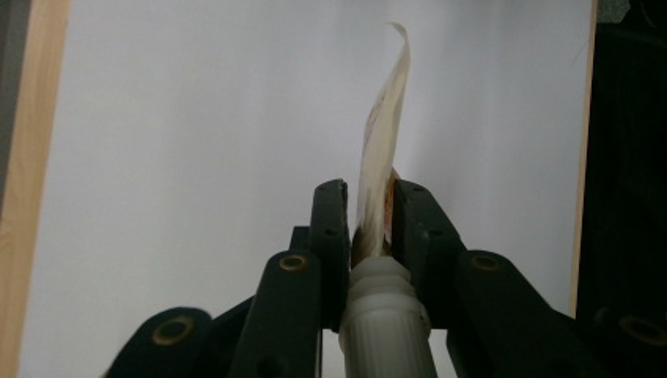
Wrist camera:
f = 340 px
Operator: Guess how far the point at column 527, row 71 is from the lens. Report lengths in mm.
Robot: Looking through the camera, the point at column 527, row 71 is about 248 mm away.
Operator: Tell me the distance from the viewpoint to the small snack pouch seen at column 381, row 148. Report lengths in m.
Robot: The small snack pouch seen at column 381, row 148 lies at roughly 0.107 m from the camera.
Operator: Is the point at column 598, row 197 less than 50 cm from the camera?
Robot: yep
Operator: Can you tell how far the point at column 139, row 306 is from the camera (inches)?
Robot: Along the camera's viewing axis, the point at column 139, row 306 is 12.7 in out.
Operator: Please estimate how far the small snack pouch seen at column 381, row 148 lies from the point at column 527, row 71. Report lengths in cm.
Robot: The point at column 527, row 71 lies at a distance from the small snack pouch seen at column 381, row 148 of about 20.2 cm.
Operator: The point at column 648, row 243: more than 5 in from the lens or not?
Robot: yep
